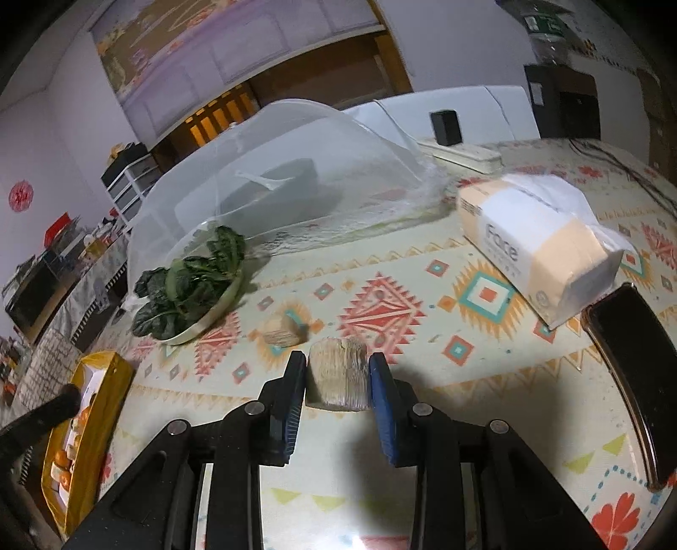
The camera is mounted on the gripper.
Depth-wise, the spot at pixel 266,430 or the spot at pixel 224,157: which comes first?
The spot at pixel 266,430.
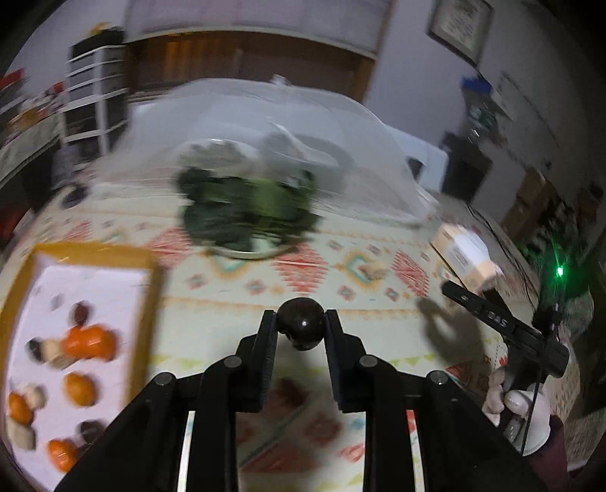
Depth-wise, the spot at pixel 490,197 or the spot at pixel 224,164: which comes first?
The spot at pixel 224,164.
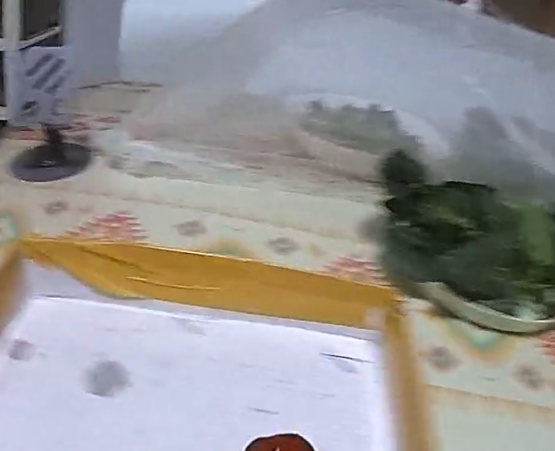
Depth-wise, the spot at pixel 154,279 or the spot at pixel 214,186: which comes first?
The spot at pixel 154,279.
